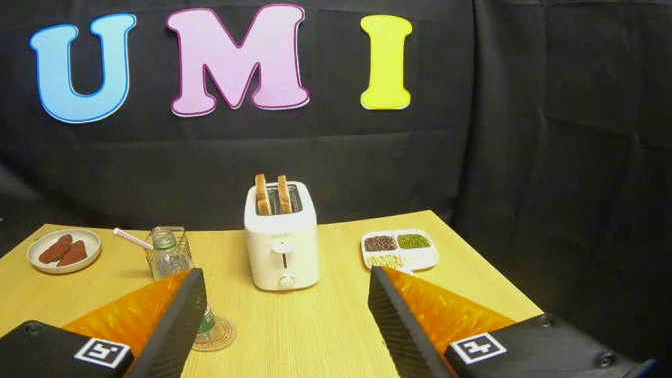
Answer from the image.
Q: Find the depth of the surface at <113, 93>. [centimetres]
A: Its depth is about 66.5 cm.
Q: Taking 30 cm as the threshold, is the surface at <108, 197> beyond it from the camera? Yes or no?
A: Yes
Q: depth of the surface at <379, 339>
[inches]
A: Estimated at 17.8 in.
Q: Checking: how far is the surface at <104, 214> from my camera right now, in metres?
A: The surface at <104, 214> sits about 0.785 m away.
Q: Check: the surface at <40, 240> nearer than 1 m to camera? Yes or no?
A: Yes
